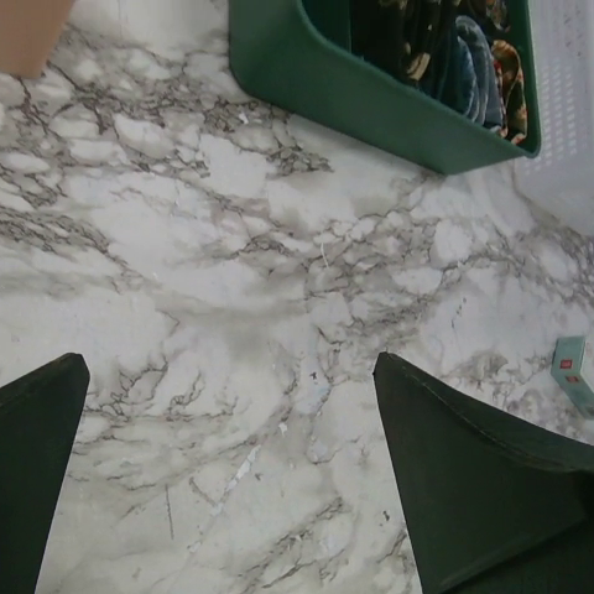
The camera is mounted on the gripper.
Must the jaws be moved left so they line up with the green tray located at (x=291, y=58)? Yes or no? no
if the hand moves 0.4 metres straight ahead, does it still fall short of the green tray located at (x=291, y=58)
Yes or no? no
